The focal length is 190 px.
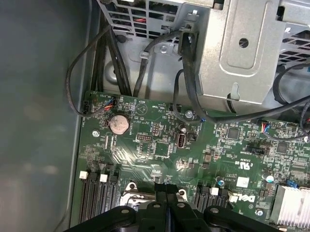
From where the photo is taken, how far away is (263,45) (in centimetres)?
11.9

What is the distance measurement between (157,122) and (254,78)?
10.9 centimetres

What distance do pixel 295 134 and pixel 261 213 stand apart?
0.099 m

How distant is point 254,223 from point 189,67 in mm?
96

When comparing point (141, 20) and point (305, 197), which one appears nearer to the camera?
point (141, 20)

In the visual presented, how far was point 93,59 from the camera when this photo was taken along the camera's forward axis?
21.0 cm

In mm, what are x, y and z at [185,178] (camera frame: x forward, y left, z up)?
(214, -35, -67)

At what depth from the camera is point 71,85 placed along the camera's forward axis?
16.5cm

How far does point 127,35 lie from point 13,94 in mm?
135

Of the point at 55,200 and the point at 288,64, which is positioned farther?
the point at 288,64

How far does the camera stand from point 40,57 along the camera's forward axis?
0.384 feet

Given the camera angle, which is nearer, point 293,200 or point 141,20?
point 141,20

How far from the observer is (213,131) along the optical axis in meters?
0.209

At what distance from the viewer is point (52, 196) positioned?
0.546 ft

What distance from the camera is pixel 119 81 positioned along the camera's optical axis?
0.687 feet

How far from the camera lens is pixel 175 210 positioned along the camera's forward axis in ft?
0.352

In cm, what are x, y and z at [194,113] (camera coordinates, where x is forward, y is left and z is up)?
(20.5, -4.3, 0.6)

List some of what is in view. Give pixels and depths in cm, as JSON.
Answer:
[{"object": "metal cage", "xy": [252, 48], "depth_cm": 11.9}, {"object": "motherboard", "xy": [160, 144], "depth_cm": 20.9}]
